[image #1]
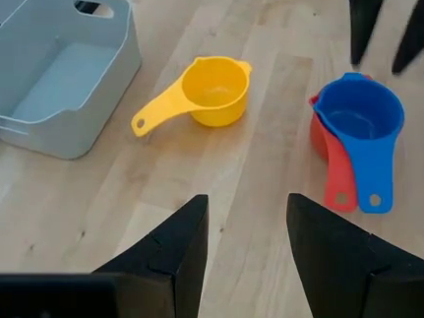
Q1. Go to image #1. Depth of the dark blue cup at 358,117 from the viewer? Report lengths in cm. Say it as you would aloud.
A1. Thirty-five centimetres.

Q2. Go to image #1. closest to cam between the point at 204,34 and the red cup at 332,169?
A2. The red cup at 332,169.

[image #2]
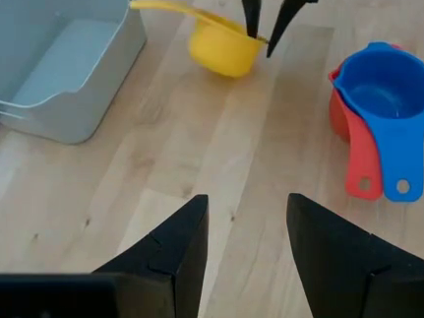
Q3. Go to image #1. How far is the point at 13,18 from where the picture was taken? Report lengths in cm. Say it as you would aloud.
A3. Thirty-eight centimetres.

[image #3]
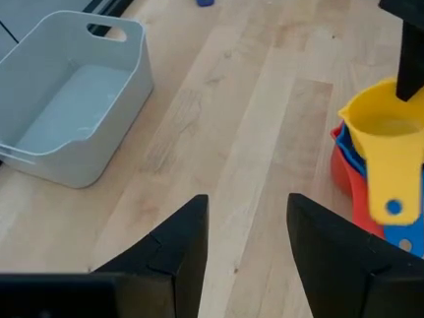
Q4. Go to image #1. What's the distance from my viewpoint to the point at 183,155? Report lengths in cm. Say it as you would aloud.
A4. Thirty-six centimetres.

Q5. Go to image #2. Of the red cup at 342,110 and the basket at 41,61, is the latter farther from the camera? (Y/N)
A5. Y.

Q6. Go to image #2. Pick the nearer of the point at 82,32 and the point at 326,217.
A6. The point at 326,217.

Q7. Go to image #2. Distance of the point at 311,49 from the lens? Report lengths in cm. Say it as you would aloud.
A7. Thirty-seven centimetres.

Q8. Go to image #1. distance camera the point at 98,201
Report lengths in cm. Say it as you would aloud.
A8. Thirty-four centimetres.

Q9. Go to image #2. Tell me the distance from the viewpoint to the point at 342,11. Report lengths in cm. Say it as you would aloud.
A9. Thirty-nine centimetres.

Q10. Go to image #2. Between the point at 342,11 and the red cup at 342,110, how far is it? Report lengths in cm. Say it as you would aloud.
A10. Eighteen centimetres.

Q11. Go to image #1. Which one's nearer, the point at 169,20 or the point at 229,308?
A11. The point at 229,308.

